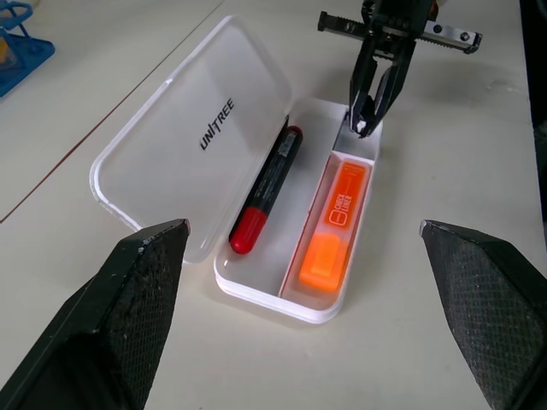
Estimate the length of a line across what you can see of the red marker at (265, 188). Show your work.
Actual size ≈ 1.9 cm
Endpoints: (255, 184), (277, 194)
Size in the image = sqrt((277 - 255)^2 + (194 - 184)^2) = 24 px
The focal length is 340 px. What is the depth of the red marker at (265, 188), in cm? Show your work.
Distance from the camera = focal length * actual size / size in the image = 340 * 1.9 / 24 = 26.9 cm
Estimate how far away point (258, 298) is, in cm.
21.2
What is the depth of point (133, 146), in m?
0.194
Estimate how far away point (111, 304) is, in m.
0.059
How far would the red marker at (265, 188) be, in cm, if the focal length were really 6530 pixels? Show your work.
Distance from the camera = focal length * actual size / size in the image = 6530 * 1.9 / 24 = 517.0 cm
